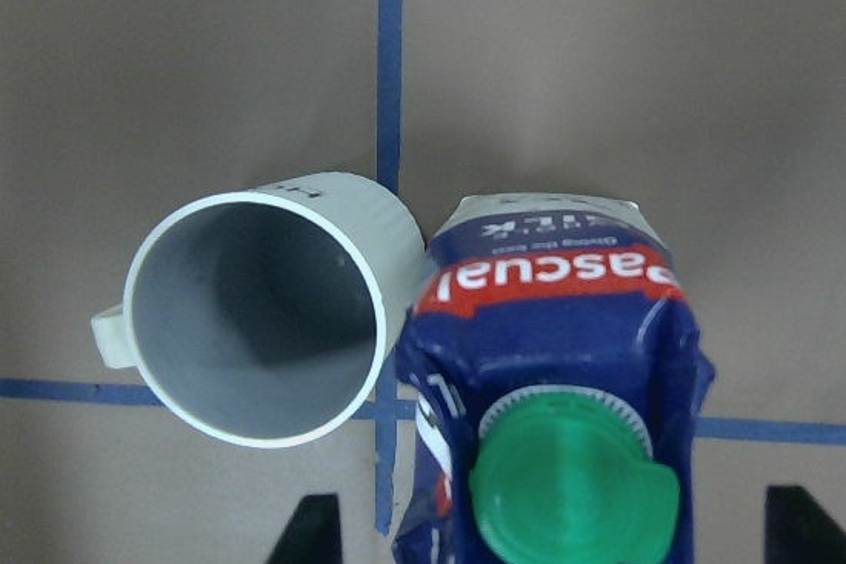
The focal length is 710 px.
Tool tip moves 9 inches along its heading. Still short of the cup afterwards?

No.

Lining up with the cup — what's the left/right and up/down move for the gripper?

Left: 4.4 inches, up: 0.6 inches.

